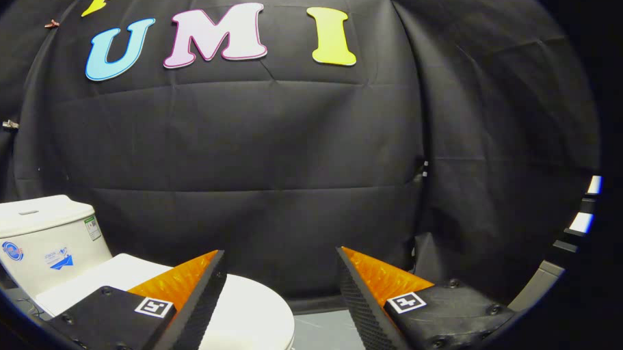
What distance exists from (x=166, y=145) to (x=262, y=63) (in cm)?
39.5

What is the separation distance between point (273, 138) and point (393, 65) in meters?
0.518

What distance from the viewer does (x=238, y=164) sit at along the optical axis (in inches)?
23.07

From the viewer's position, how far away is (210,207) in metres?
0.586

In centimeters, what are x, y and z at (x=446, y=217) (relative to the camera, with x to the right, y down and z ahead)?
(46.7, 17.9, 63.8)

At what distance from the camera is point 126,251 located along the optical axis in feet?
1.723

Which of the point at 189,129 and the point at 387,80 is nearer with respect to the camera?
the point at 189,129

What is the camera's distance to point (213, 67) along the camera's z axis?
0.516 m

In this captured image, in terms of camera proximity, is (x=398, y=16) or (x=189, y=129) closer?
(x=189, y=129)

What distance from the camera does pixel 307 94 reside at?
59.7 cm

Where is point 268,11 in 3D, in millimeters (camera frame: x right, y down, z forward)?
(-119, -614, 517)

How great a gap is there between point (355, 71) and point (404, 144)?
32.1 centimetres

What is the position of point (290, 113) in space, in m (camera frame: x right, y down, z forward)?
(-0.057, -0.199, 0.595)

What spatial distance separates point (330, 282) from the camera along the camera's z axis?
0.735 metres

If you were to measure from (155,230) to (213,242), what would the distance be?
0.645ft

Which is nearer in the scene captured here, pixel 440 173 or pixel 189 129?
pixel 189 129

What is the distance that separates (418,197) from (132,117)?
40.23 inches

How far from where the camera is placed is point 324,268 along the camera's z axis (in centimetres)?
71.4

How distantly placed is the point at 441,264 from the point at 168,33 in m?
1.313

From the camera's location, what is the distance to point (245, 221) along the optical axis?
2.028 ft

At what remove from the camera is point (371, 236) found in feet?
2.410
